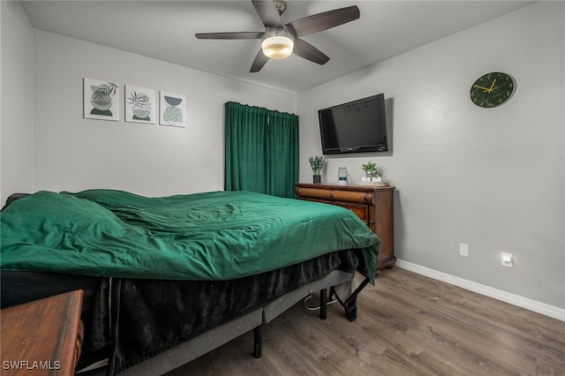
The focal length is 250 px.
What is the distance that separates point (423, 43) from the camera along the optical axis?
8.93 ft

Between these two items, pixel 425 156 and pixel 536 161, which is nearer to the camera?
pixel 536 161

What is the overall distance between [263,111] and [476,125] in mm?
2728

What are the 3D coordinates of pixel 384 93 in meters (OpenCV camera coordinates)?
(1.29, -1.20, 3.14)

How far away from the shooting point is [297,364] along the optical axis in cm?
146

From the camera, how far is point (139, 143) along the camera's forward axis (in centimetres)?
299

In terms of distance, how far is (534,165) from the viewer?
2.08 meters

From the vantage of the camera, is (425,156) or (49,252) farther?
(425,156)

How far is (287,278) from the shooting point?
152cm

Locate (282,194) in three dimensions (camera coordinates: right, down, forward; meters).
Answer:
(-0.01, 0.11, 4.19)

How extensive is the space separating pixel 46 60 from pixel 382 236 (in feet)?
13.0

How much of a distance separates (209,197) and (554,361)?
2.85 meters

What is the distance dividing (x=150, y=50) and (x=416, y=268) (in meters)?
3.96

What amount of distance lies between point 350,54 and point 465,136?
155 centimetres

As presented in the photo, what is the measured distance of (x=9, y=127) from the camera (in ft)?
6.09

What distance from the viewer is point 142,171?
3.01 metres

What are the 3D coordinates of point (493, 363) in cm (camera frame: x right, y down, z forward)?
(125, 104, 148)

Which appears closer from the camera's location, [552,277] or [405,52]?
[552,277]

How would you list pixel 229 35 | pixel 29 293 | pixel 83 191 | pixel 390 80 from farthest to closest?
pixel 390 80 > pixel 83 191 > pixel 229 35 > pixel 29 293

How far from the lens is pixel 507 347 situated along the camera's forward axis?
1608mm

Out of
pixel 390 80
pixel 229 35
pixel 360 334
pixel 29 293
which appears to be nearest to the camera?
pixel 29 293

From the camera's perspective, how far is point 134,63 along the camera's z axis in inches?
115

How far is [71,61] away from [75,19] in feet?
1.57
